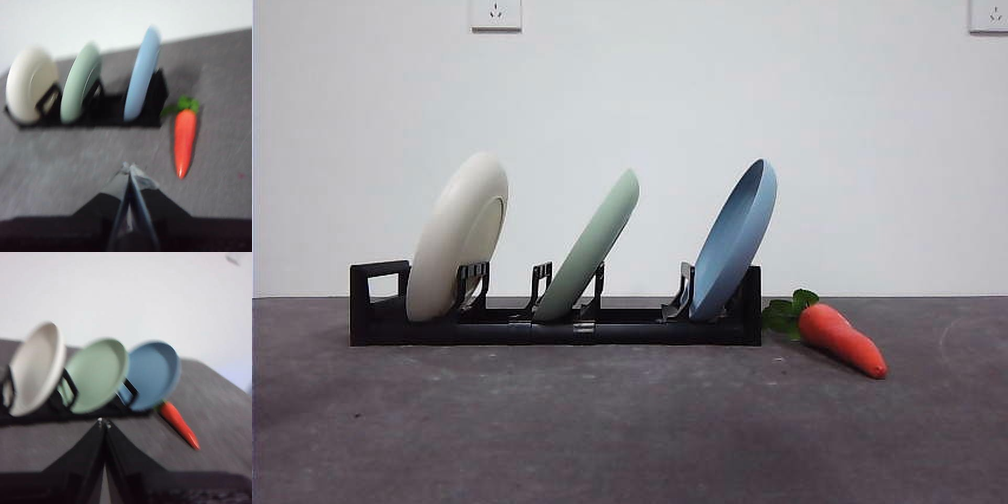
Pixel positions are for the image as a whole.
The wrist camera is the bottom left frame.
What direction, left or right, puts the gripper in line with the green plate at (96,374)?

Left

In gripper-forward terms, how far away is the green plate at (96,374) from the tips in mm?

431 millimeters

